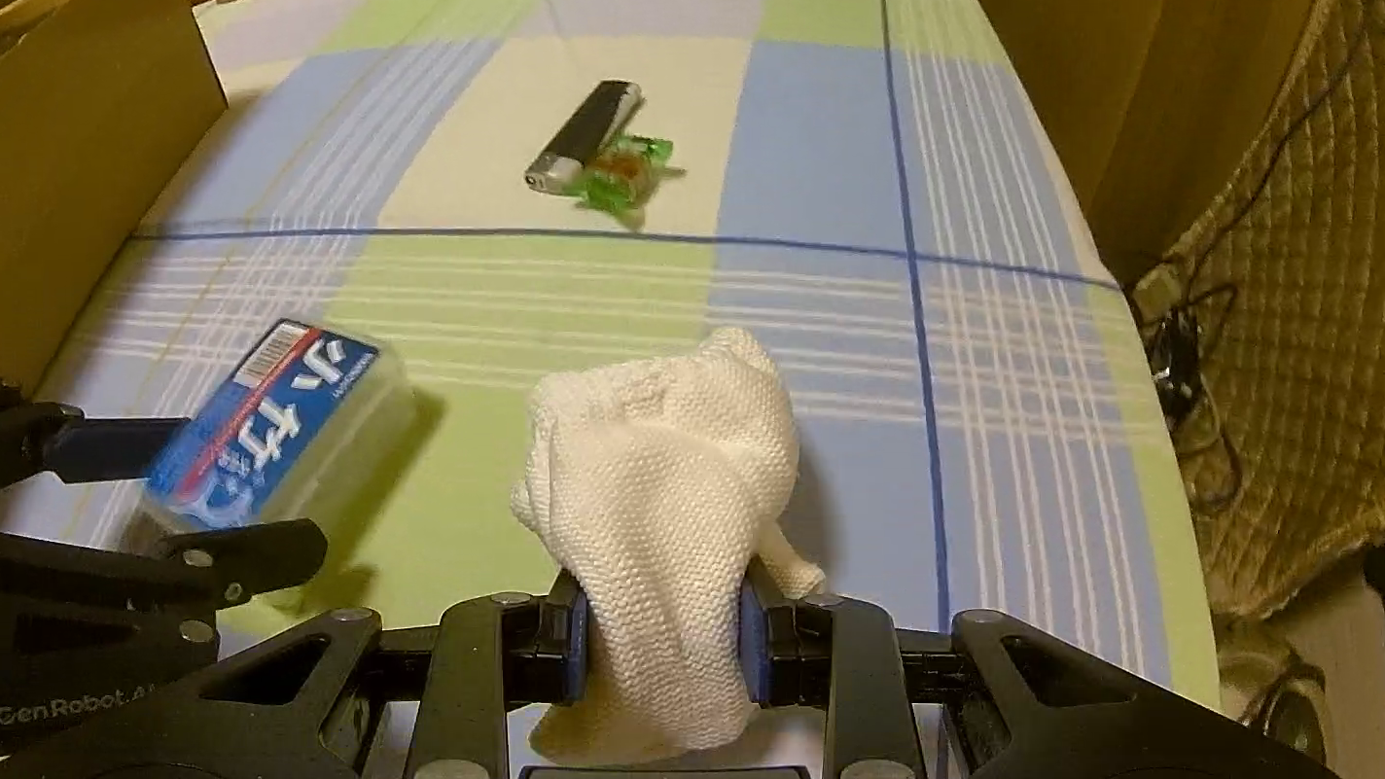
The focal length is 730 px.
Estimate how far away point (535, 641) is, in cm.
9.8
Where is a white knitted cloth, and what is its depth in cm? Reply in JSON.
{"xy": [656, 482], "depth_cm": 13.0}
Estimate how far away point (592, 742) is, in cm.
11.9
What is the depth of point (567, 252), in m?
0.276
